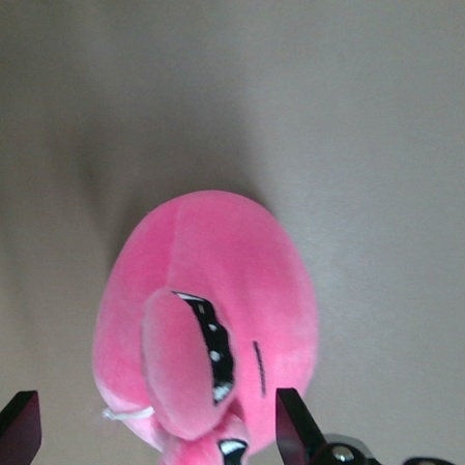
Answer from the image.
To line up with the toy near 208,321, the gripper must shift right.
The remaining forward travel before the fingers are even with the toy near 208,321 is 0.026 m.
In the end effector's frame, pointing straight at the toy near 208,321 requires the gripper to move up.
